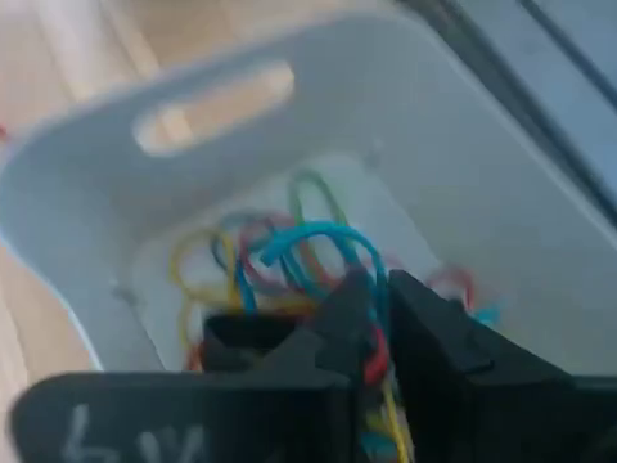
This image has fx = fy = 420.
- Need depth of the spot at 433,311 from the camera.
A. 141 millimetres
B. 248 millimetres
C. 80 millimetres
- C
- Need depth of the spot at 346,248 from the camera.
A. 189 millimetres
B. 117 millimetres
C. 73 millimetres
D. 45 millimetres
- A
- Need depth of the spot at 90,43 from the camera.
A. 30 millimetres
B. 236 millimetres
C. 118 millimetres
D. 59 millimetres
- B
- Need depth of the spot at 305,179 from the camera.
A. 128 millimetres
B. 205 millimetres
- B
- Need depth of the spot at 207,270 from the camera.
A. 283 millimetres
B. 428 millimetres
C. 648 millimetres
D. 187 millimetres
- D
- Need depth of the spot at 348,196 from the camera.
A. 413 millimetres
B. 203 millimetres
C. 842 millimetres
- B
